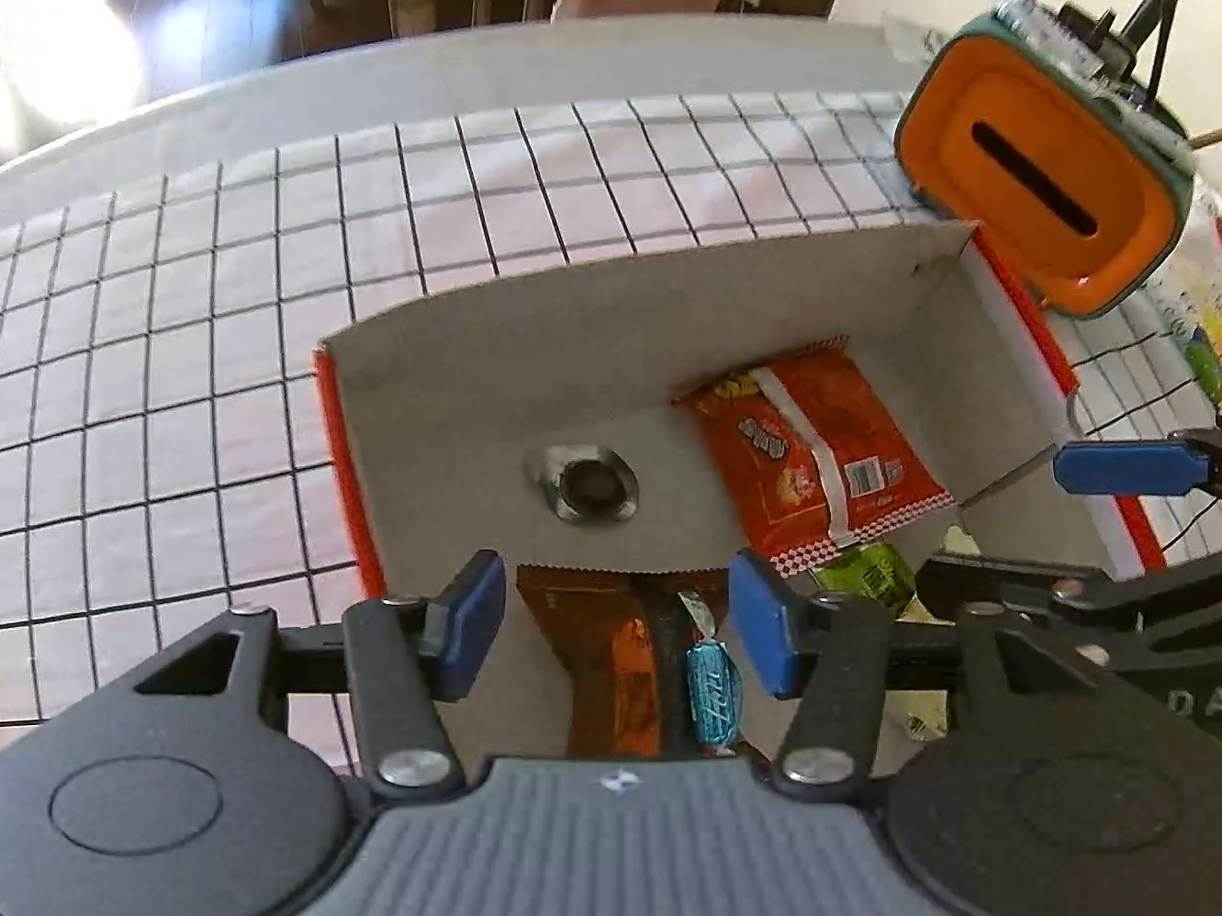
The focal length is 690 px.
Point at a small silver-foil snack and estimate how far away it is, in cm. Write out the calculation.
Pixel: (589, 484)
Edges: (538, 486), (638, 483)
Apparent size = sqrt((638 - 538)**2 + (486 - 483)**2) = 100 px
True size ~ 4.3 cm
Distance = focal length * true size / apparent size = 690 * 4.3 / 100 = 29.7 cm
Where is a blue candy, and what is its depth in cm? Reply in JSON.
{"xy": [713, 695], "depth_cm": 20.3}
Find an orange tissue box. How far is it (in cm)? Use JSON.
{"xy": [1048, 204], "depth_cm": 34.7}
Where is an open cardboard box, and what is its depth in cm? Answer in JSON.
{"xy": [626, 332], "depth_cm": 25.9}
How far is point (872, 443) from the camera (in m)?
0.286
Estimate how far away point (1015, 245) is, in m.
0.386
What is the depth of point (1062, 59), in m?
0.313
